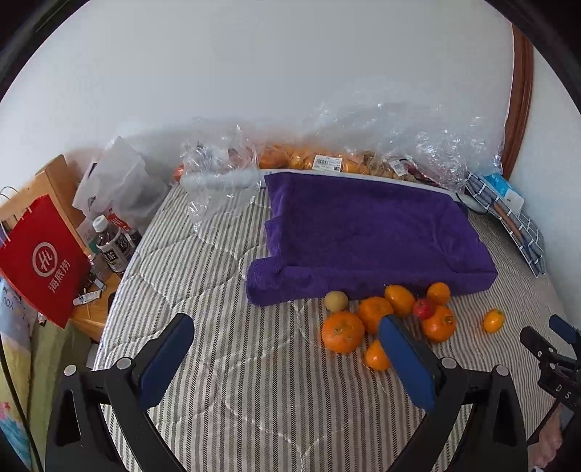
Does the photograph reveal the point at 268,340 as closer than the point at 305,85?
Yes

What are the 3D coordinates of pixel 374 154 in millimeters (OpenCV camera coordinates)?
(189, -209, 424)

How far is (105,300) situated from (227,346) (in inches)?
17.25

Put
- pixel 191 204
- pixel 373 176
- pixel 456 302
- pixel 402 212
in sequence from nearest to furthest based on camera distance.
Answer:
pixel 456 302, pixel 191 204, pixel 402 212, pixel 373 176

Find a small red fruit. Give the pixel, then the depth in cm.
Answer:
(423,308), 19.6 cm

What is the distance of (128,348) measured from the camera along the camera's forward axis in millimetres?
190

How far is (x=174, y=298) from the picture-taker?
24.1 cm

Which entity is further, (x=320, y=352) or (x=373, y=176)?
(x=373, y=176)

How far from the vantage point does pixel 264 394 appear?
17.3 cm

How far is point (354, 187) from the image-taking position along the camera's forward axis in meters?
0.360

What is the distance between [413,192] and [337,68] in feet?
1.018

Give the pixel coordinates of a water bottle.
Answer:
[109, 243]

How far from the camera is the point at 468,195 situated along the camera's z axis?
1.252ft

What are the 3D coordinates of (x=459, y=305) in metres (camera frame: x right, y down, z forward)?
(0.233, 0.073, 0.228)

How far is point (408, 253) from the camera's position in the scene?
28.5 centimetres

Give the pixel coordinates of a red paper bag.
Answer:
(44, 261)

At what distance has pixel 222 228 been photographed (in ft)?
1.064

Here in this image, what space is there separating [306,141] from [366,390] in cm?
45.5

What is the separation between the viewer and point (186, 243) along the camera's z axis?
0.996 ft

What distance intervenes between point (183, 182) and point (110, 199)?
0.234m

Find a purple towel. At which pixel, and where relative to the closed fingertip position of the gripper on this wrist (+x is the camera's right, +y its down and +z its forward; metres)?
(362, 231), offset (0.111, -0.063, 0.181)
